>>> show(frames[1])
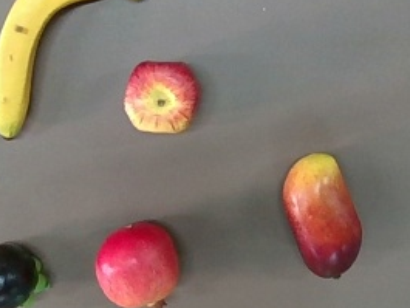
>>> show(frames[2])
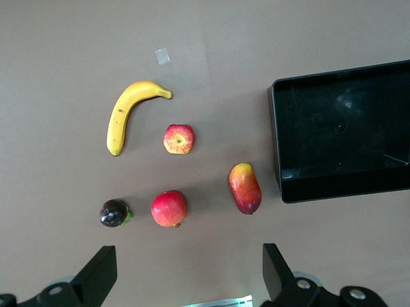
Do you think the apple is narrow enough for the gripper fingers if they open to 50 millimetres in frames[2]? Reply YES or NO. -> NO.
